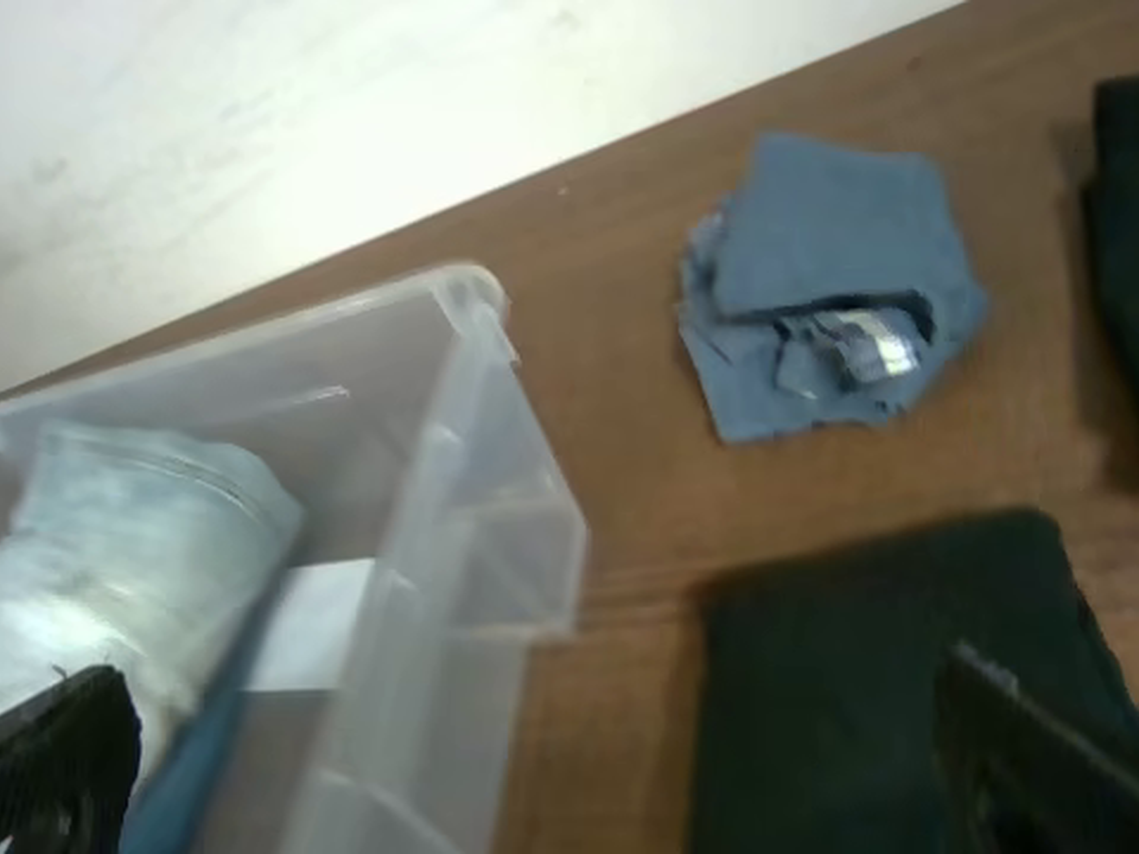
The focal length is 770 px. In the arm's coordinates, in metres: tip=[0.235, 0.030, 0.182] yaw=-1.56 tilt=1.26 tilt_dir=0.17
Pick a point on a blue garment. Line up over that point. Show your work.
Blue garment: at (831, 295)
Spot straight below the gripper: below the picture
Offset right in the picture ≈ 0.080 m
Offset up in the picture ≈ 0.223 m
Picture right, in the arm's axes = (cos(yaw), sin(yaw)) = (cos(-1.56), sin(-1.56)) = (0.011, -1.000)
Picture up, in the arm's axes = (-sin(yaw), cos(yaw)) = (1.000, 0.011)
Move = offset right × picture right + offset up × picture up = 0.080 × (0.011, -1.000) + 0.223 × (1.000, 0.011) = (0.224, -0.078) m
New position = tip + move = (0.235, 0.030) + (0.224, -0.078) = (0.459, -0.048) m
Length of the move = √(0.224² + (-0.078)²) = 0.237 m
Lined up before moving (within 0.02 m)? 0.237 ≥ 0.02, so no
